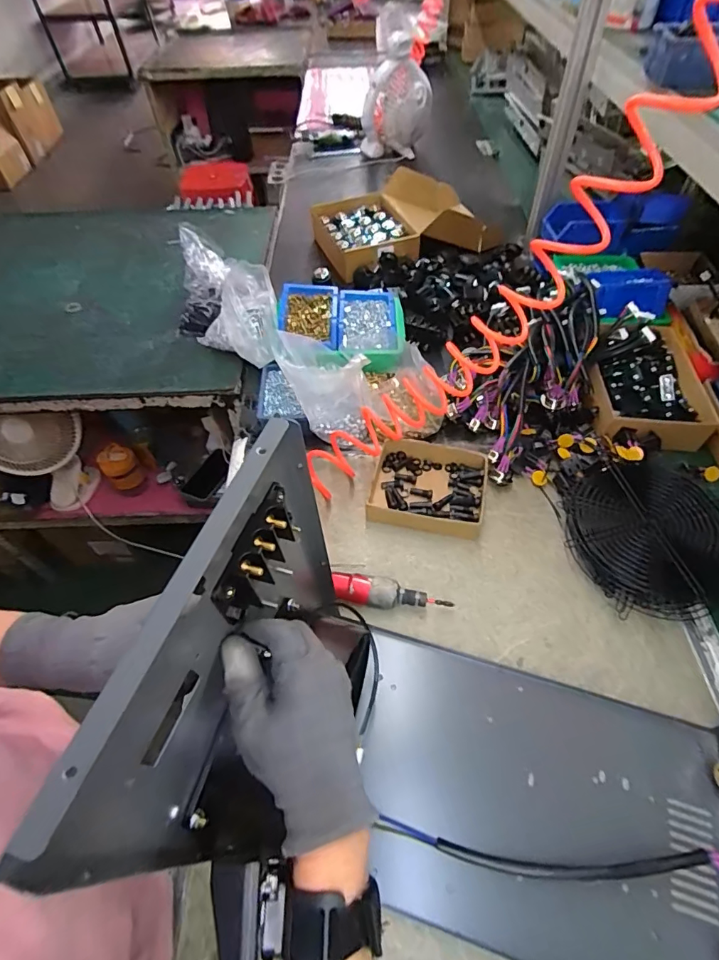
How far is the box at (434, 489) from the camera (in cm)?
73.1
